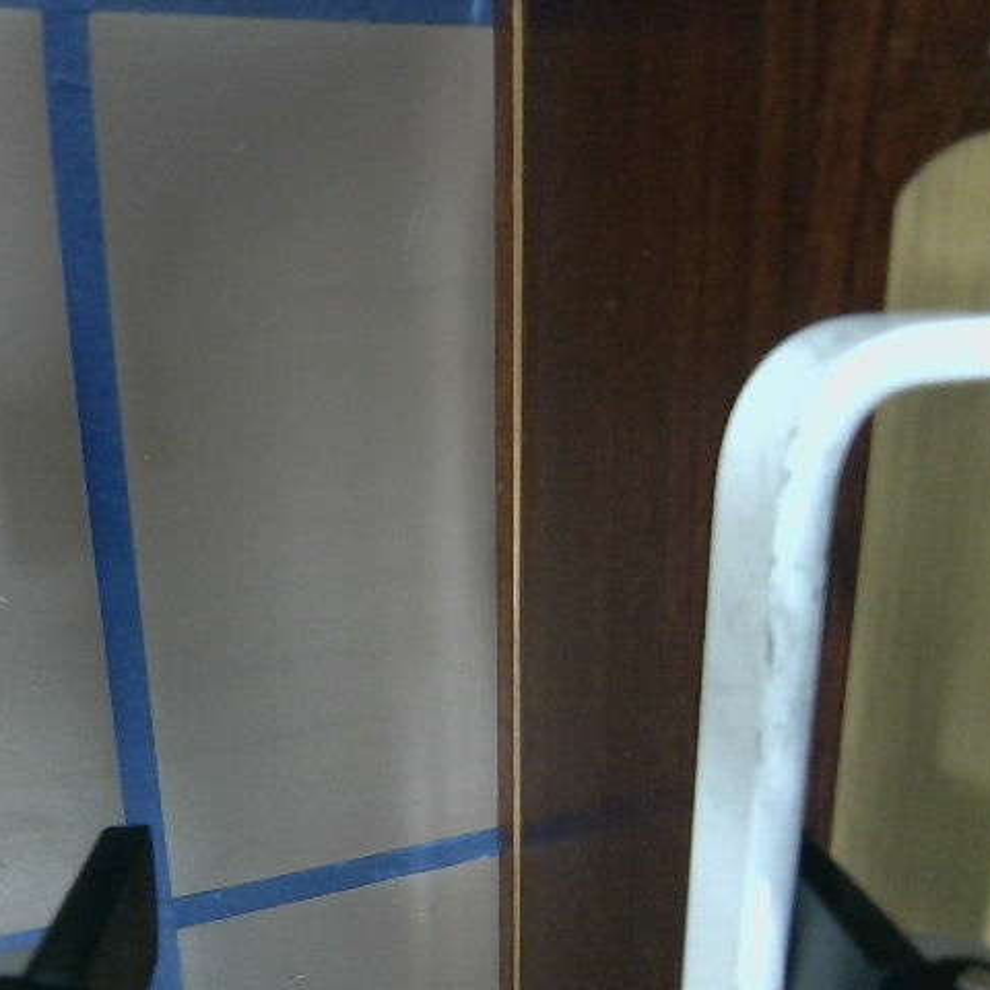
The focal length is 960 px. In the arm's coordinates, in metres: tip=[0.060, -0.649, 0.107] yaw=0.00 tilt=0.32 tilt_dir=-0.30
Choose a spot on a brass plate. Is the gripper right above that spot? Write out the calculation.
Brass plate: pixel (937, 518)
Spot straight below the gripper: (291, 632)
Offset right in the picture: about 0.058 m
Offset up in the picture: about 0.058 m
Picture right, in the arm's axes = (cos(yaw), sin(yaw)) = (cos(0.00), sin(0.00)) = (1.000, 0.000)
Picture up, in the arm's axes = (-sin(yaw), cos(yaw)) = (0.000, 1.000)
Move = offset right * picture right + offset up * picture up = 0.058 * (1.000, 0.000) + 0.058 * (0.000, 1.000) = (0.058, 0.058) m
New position = tip + move = (0.060, -0.649) + (0.058, 0.058) = (0.118, -0.591) m
Distance to move = sqrt(0.058^2 + 0.058^2) = 0.082 m
Lined up (within 0.02 m)? 0.082 >= 0.02, so no
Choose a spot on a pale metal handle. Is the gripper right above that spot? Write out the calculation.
Pale metal handle: pixel (772, 621)
Spot straight below the gripper: (291, 632)
Offset right in the picture: about 0.036 m
Offset up in the picture: about 0.045 m
Picture right, in the arm's axes = (cos(yaw), sin(yaw)) = (cos(0.00), sin(0.00)) = (1.000, 0.000)
Picture up, in the arm's axes = (-sin(yaw), cos(yaw)) = (0.000, 1.000)
Move = offset right * picture right + offset up * picture up = 0.036 * (1.000, 0.000) + 0.045 * (0.000, 1.000) = (0.036, 0.045) m
New position = tip + move = (0.060, -0.649) + (0.036, 0.045) = (0.096, -0.604) m
Distance to move = sqrt(0.036^2 + 0.045^2) = 0.058 m
Lined up (within 0.02 m)? 0.058 >= 0.02, so no
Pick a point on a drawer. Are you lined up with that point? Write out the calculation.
Drawer: pixel (658, 310)
Spot straight below the gripper: (291, 632)
Offset right in the picture: about 0.063 m
Offset up in the picture: about 0.085 m
Picture right, in the arm's axes = (cos(yaw), sin(yaw)) = (cos(0.00), sin(0.00)) = (1.000, 0.000)
Picture up, in the arm's axes = (-sin(yaw), cos(yaw)) = (0.000, 1.000)
Move = offset right * picture right + offset up * picture up = 0.063 * (1.000, 0.000) + 0.085 * (0.000, 1.000) = (0.063, 0.085) m
New position = tip + move = (0.060, -0.649) + (0.063, 0.085) = (0.123, -0.564) m
Distance to move = sqrt(0.063^2 + 0.085^2) = 0.106 m
Lined up (within 0.02 m)? 0.106 >= 0.02, so no
